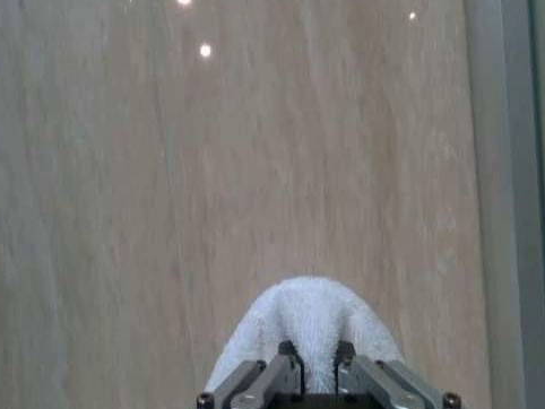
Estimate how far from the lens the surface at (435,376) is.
Looks like 27.6 cm.

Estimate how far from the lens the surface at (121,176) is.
Looks like 27.9 cm.

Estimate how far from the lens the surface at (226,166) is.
Looks like 27.6 cm.

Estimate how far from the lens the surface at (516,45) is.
Looks like 24.1 cm.

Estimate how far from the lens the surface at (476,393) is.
Looks like 27.2 cm.

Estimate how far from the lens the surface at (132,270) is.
Looks like 28.0 cm.

